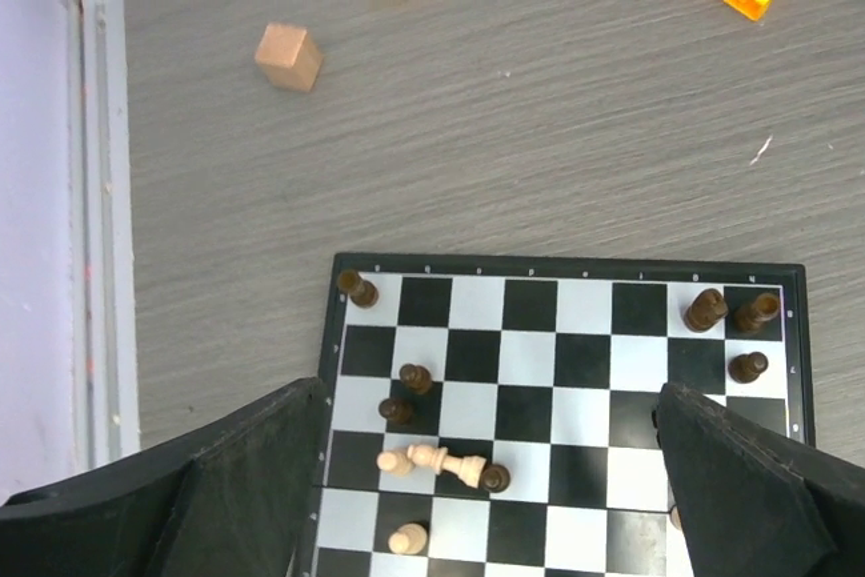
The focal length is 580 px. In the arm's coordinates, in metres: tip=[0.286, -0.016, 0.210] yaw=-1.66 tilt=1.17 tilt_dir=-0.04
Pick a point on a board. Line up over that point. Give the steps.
Board: at (548, 339)
Spot straight below the gripper: (532, 446)
Offset right in the picture ≈ 0.011 m
Offset up in the picture ≈ 0.061 m
Picture right, in the arm's axes = (cos(yaw), sin(yaw)) = (cos(-1.66), sin(-1.66)) = (-0.089, -0.996)
Picture up, in the arm's axes = (-sin(yaw), cos(yaw)) = (0.996, -0.089)
Move = offset right · picture right + offset up · picture up = 0.011 · (-0.089, -0.996) + 0.061 · (0.996, -0.089) = (0.060, -0.016) m
Goal = tip + move = (0.286, -0.016) + (0.060, -0.016) = (0.346, -0.032) m
Distance to move = √(0.060² + (-0.016)²) = 0.062 m
Already lined up (within 0.02 m)? 0.062 ≥ 0.02, so no
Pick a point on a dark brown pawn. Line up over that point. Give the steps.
Dark brown pawn: at (356, 287)
Spot straight below the gripper: (532, 446)
Offset right in the picture ≈ -0.095 m
Offset up in the picture ≈ 0.087 m
Picture right, in the arm's axes = (cos(yaw), sin(yaw)) = (cos(-1.66), sin(-1.66)) = (-0.089, -0.996)
Picture up, in the arm's axes = (-sin(yaw), cos(yaw)) = (0.996, -0.089)
Move = offset right · picture right + offset up · picture up = -0.095 · (-0.089, -0.996) + 0.087 · (0.996, -0.089) = (0.095, 0.087) m
Goal = tip + move = (0.286, -0.016) + (0.095, 0.087) = (0.381, 0.071) m
Distance to move = √(0.095² + 0.087²) = 0.129 m
Already lined up (within 0.02 m)? 0.129 ≥ 0.02, so no
